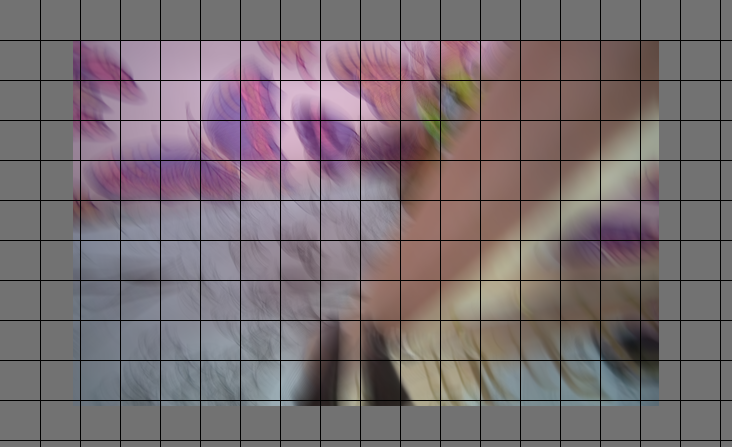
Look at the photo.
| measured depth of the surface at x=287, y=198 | 17.7 in |
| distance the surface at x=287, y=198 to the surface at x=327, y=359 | 16.2 in |
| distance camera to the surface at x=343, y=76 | 15.3 in |
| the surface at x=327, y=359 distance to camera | 2.8 in |
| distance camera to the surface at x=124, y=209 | 14.5 in |
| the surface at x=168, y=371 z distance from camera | 9.7 in |
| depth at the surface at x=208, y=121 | 13.4 in |
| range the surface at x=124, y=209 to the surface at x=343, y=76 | 18.0 in |
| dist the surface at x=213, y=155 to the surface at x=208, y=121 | 2.4 in |
